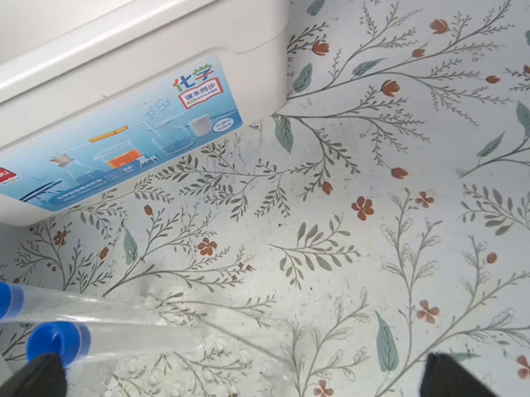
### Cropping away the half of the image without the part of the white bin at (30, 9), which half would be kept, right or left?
left

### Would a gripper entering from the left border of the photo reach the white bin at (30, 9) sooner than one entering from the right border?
yes

